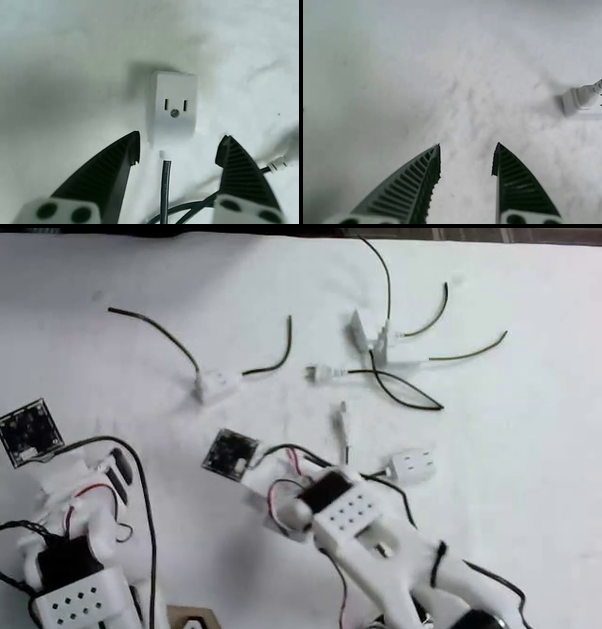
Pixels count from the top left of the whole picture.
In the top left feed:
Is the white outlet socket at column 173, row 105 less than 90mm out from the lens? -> No.
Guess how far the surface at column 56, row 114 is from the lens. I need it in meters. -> 0.142m.
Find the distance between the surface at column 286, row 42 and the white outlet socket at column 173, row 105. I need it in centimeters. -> 9.8cm.
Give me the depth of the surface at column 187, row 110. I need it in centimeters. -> 13.6cm.
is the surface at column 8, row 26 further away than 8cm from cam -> Yes.
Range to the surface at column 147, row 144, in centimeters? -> 15.4cm.
